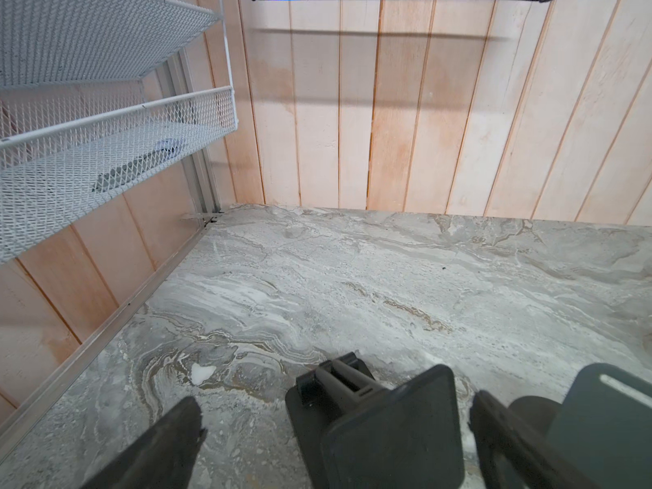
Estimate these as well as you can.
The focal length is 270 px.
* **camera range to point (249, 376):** 226mm
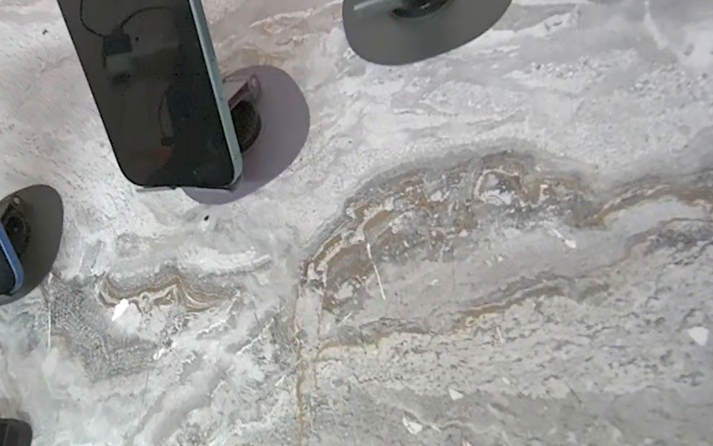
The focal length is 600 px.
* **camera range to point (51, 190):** 364mm
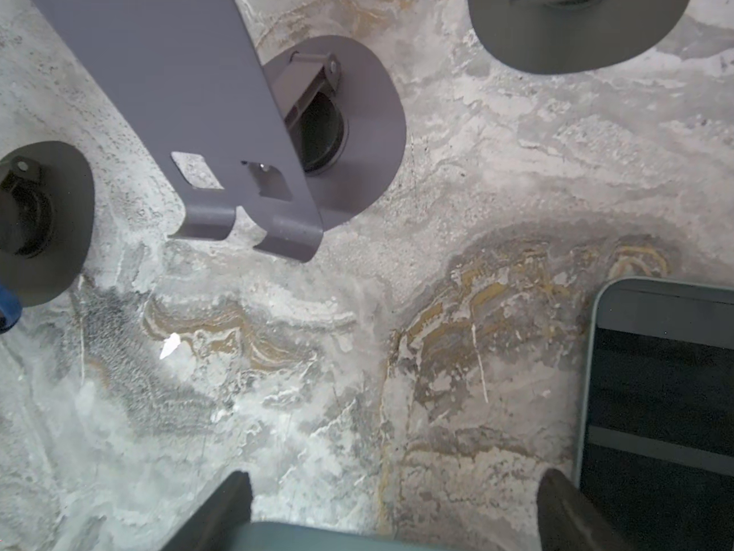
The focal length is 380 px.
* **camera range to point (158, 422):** 179mm
